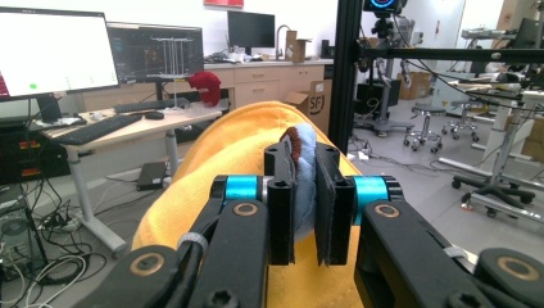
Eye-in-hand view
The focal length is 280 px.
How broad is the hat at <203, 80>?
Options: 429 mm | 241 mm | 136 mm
136 mm

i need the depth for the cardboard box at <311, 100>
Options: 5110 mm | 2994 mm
2994 mm

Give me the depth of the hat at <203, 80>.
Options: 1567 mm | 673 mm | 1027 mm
1567 mm

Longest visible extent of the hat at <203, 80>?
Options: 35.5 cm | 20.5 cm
20.5 cm

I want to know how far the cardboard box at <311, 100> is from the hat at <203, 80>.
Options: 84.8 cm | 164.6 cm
164.6 cm

